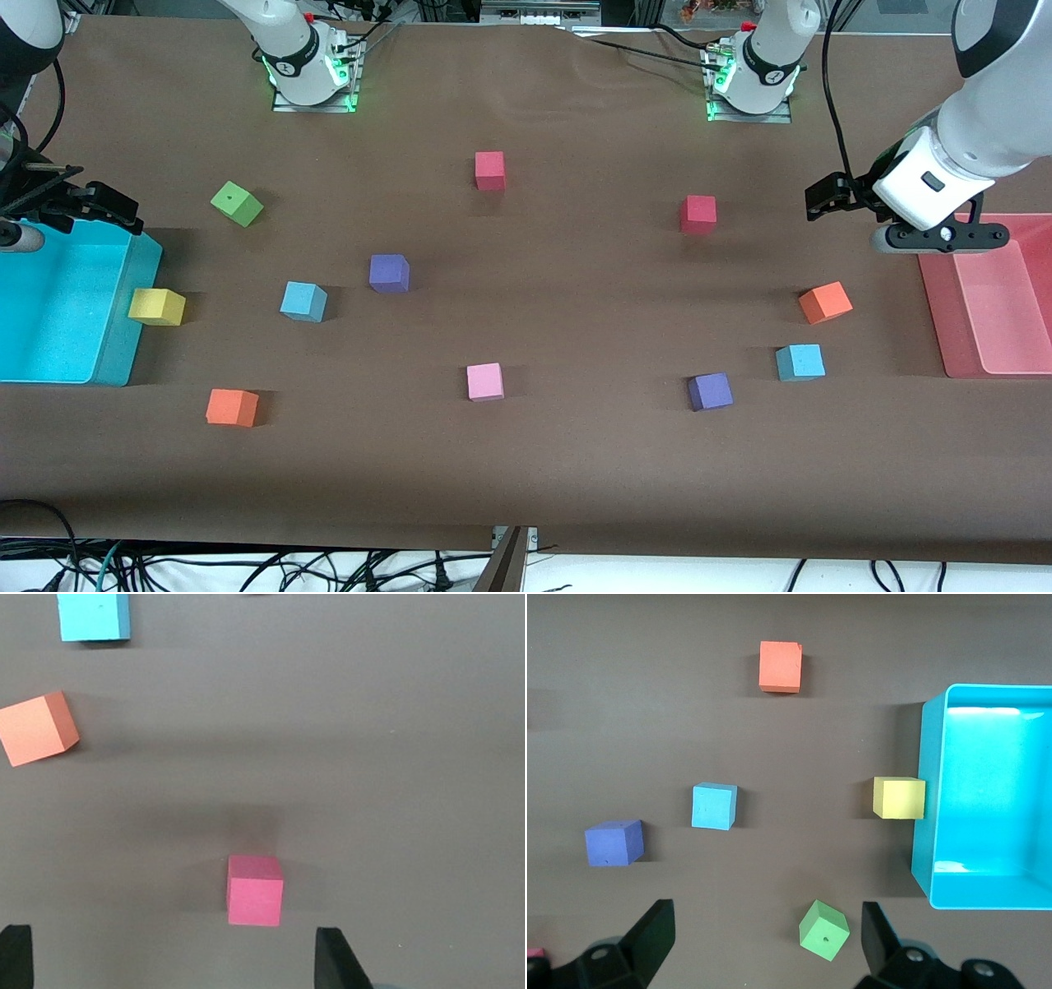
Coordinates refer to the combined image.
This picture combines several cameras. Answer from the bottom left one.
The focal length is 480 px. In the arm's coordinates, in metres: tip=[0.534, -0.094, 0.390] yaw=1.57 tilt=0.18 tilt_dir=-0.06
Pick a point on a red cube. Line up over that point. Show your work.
Red cube: at (253, 888)
Where the gripper would land: (200, 718)
Gap right in the image ≈ 0.055 m
Gap up in the image ≈ -0.181 m
Image right, in the arm's axes = (cos(yaw), sin(yaw)) = (cos(1.57), sin(1.57)) = (0.001, 1.000)
Image up, in the arm's axes = (-sin(yaw), cos(yaw)) = (-1.000, 0.001)
Move = gap right · image right + gap up · image up = 0.055 · (0.001, 1.000) + (-0.181) · (-1.000, 0.001) = (0.181, 0.055) m
Goal = tip + move = (0.534, -0.094) + (0.181, 0.055) = (0.715, -0.039) m
Distance to move = √(0.181² + 0.055²) = 0.189 m
Lined up already (within 0.02 m)? 0.189 ≥ 0.02, so no
